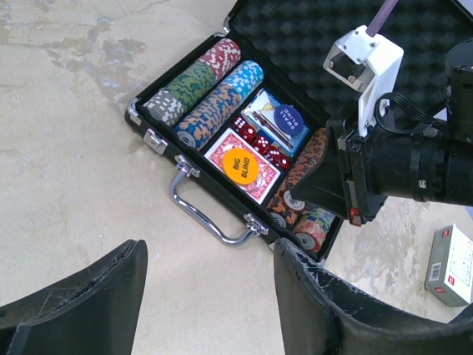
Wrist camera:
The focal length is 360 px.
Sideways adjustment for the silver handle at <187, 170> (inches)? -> 1.5 in left
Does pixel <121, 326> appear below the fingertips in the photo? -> yes
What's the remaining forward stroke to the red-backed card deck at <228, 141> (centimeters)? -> 26.5 cm
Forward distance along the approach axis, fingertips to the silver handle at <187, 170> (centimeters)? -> 20.4 cm
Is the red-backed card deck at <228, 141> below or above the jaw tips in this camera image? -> above
